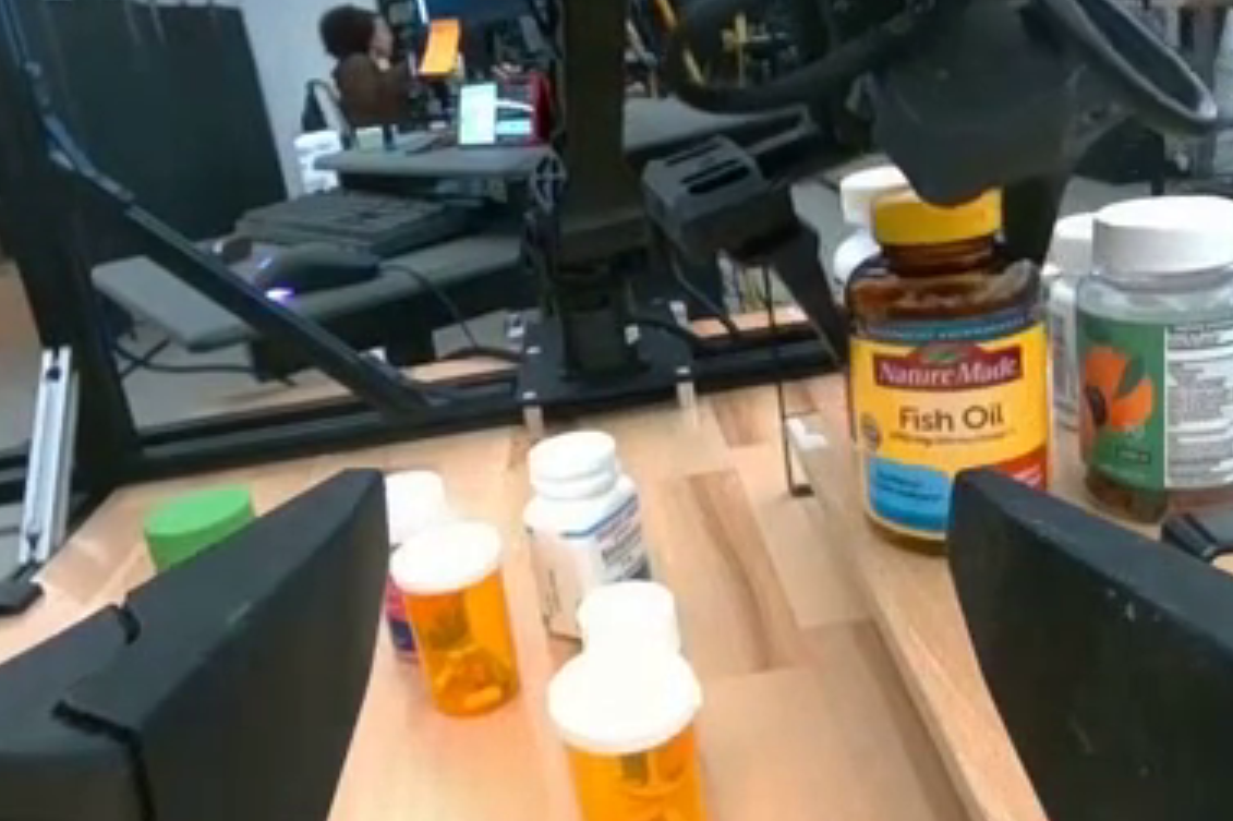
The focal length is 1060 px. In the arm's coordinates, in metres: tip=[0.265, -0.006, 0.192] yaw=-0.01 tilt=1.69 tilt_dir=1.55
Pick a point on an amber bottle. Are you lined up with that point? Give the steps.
Amber bottle: at (943, 400)
Going straight down, the gripper lands: below the image
Offset right in the image: about 0.105 m
Offset up in the image: about 0.261 m
Image right, in the arm's axes = (cos(yaw), sin(yaw)) = (cos(-0.01), sin(-0.01)) = (1.000, -0.010)
Image up, in the arm's axes = (-sin(yaw), cos(yaw)) = (0.010, 1.000)
Move = offset right * image right + offset up * image up = 0.105 * (1.000, -0.010) + 0.261 * (0.010, 1.000) = (0.108, 0.260) m
Goal = tip + move = (0.265, -0.006) + (0.108, 0.260) = (0.373, 0.254) m
Length of the move = sqrt(0.108^2 + 0.260^2) = 0.282 m
Lined up (within 0.02 m)? 0.282 >= 0.02, so no
